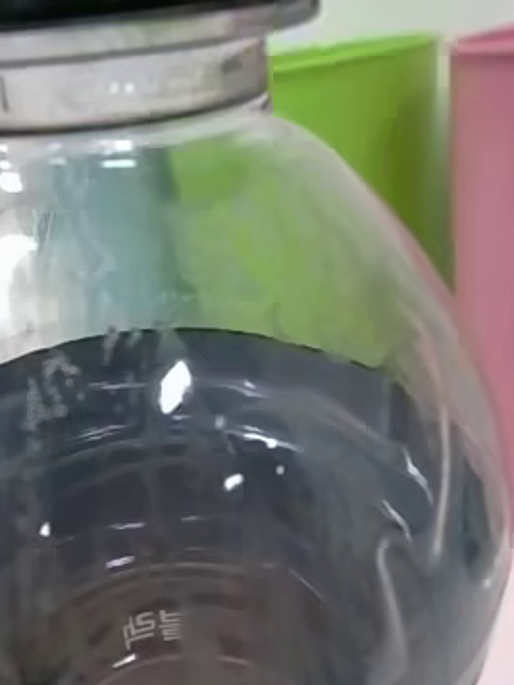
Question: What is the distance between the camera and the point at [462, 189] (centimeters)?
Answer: The range from the camera to the point at [462, 189] is 36cm.

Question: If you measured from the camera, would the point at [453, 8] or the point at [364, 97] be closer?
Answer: Of the point at [453, 8] and the point at [364, 97], the one in front from the camera's view is the point at [364, 97].

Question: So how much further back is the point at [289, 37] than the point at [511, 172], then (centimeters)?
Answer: The extra depth of the point at [289, 37] over the point at [511, 172] is 26cm.

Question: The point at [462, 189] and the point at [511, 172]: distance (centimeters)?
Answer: A string stretched from the point at [462, 189] to the point at [511, 172] would measure 3cm.

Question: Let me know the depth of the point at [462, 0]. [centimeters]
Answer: From where the picture was taken, the point at [462, 0] is about 51cm away.

